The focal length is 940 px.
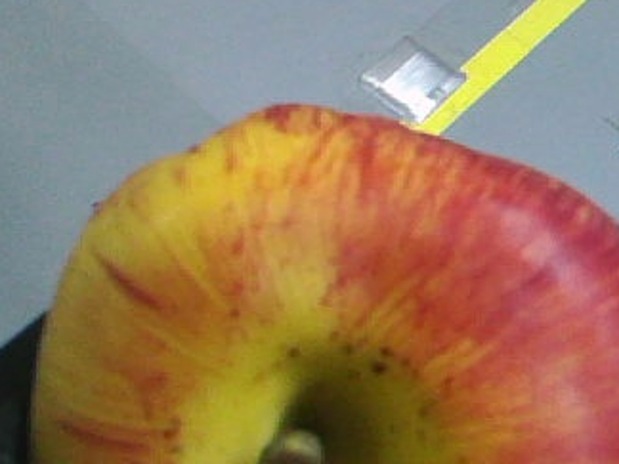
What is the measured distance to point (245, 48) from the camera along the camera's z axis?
1.370 m

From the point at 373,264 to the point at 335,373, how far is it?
0.011 m

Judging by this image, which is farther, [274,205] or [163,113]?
[163,113]

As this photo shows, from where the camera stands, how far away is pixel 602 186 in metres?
1.214

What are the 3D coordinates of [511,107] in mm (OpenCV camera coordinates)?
(277, -170, 1282)

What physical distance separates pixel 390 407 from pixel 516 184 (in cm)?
2.5

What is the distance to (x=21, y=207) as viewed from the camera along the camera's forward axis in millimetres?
1282

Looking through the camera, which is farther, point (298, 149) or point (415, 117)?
point (415, 117)

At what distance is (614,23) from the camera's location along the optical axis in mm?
1330

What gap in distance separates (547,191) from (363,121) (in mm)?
21

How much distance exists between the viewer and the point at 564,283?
8.9cm

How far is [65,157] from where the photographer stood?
4.302 feet

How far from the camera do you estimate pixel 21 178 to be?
1.304 m

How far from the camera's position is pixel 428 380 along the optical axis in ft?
0.296

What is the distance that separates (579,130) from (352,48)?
344mm

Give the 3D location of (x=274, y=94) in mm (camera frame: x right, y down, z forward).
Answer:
(-50, -192, 1315)

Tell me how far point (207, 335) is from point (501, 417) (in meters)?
0.028

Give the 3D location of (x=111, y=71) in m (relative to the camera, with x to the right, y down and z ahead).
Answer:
(-0.286, -0.233, 1.372)

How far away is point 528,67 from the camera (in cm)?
131.0

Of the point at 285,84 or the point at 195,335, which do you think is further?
the point at 285,84
